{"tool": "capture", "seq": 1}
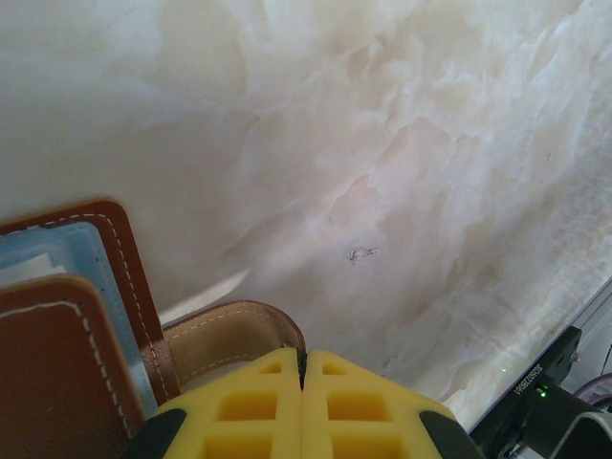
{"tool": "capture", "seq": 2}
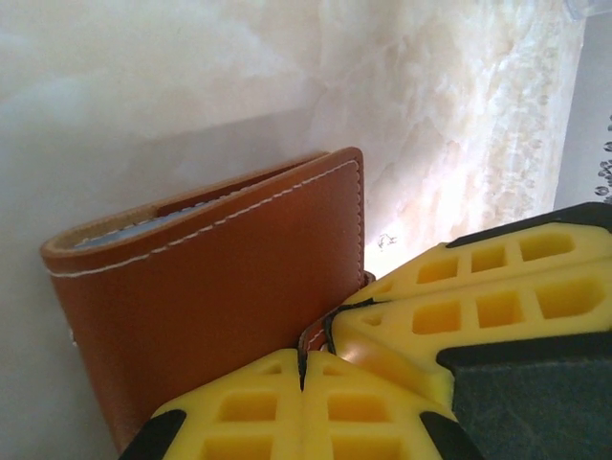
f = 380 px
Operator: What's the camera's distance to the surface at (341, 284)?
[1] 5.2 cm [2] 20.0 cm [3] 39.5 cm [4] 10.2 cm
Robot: 4
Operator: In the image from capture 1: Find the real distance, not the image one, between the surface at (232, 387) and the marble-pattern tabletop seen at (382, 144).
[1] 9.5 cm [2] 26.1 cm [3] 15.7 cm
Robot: 1
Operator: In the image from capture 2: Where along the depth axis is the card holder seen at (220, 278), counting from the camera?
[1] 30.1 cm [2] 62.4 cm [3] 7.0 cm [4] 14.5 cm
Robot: 3
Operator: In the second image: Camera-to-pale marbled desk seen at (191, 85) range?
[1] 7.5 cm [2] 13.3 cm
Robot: 1
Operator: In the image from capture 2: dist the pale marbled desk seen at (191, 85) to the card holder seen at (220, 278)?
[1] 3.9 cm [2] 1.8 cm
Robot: 1
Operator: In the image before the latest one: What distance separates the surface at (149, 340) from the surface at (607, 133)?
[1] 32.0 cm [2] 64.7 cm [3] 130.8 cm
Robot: 1
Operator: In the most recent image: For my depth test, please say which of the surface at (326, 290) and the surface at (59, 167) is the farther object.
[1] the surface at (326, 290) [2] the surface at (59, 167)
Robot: 1
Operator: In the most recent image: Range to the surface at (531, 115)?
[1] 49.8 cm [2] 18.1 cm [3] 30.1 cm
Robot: 3
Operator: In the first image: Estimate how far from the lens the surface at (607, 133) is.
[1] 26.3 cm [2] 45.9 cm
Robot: 1
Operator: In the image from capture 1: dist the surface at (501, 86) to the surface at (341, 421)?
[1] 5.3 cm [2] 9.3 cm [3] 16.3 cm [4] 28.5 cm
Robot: 3
